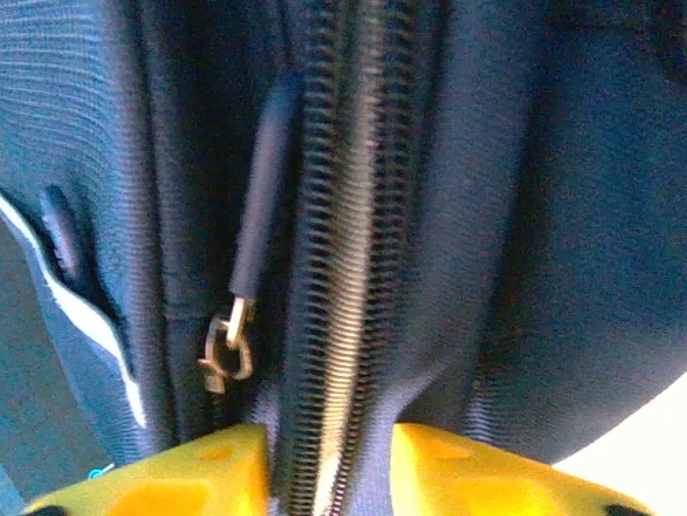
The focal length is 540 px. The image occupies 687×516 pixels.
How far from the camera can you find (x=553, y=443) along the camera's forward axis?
0.347ft

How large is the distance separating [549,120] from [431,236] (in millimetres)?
24

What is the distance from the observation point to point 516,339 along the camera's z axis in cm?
9.7

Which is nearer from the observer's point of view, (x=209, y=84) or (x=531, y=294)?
(x=209, y=84)

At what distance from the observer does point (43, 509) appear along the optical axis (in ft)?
0.20

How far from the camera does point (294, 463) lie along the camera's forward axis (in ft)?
0.28

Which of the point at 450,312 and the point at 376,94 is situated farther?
the point at 450,312

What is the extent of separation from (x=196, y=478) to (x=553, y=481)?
0.05 metres

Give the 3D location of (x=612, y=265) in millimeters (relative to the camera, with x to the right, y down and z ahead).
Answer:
(44, 1, 88)

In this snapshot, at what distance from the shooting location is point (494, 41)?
0.217ft

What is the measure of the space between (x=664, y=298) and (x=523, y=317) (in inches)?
0.86

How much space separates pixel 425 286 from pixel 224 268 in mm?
31

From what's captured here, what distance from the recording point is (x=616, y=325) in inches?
3.62

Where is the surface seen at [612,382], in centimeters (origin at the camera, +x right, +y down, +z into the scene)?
(4.8, 2.2, 9.8)

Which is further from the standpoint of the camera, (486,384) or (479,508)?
(486,384)

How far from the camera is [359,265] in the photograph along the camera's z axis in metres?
0.07

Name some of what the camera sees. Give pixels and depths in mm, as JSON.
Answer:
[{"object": "bag carrying zipper teeth", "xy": [347, 190], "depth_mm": 70}]

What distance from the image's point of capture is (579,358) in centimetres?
9.6
